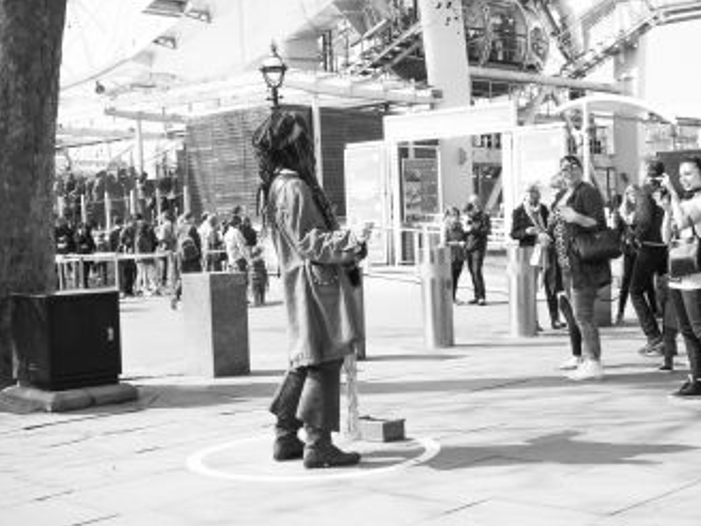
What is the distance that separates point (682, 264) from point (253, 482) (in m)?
3.71

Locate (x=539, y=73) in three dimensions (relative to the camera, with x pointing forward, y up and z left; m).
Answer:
(43.88, 8.07, -8.07)

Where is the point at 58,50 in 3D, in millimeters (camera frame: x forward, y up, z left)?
(9421, 1870, 2561)

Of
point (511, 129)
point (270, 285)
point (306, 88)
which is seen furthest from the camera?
point (306, 88)

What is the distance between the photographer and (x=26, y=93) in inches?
364

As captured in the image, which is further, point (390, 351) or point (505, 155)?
point (505, 155)

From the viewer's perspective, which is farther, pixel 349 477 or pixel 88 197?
pixel 88 197

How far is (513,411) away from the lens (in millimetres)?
7505

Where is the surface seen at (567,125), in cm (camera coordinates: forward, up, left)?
(2136, 288, -452)

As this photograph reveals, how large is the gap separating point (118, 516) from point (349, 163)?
2098 cm

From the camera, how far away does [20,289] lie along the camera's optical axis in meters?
9.28

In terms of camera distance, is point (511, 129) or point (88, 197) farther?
point (88, 197)

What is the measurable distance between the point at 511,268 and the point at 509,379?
404 centimetres

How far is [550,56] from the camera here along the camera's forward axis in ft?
147

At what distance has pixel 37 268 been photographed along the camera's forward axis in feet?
30.9

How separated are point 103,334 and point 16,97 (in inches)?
86.7

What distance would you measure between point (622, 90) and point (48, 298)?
37.9 metres

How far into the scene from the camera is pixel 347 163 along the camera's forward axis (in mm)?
25780

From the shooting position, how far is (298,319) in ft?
18.9

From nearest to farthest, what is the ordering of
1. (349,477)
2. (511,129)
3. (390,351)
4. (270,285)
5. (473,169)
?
(349,477)
(390,351)
(511,129)
(270,285)
(473,169)

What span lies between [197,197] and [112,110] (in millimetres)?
4778

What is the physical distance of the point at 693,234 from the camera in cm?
748

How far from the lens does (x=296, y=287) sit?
229 inches
